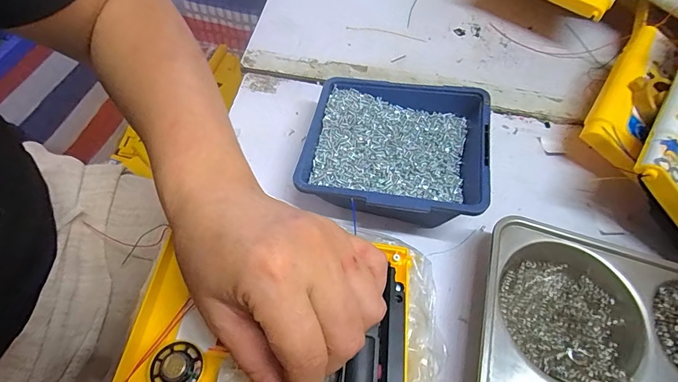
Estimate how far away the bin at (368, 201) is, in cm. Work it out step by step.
Opposite edges: (293, 173), (490, 172)
Actual span ≈ 16.4 cm
Apparent span = √((490 - 293)² + (173 - 172)²) = 197 px
Focal length ≈ 380 px
Depth = focal length × actual span / apparent span = 380 × 16.4 / 197 = 31.6 cm
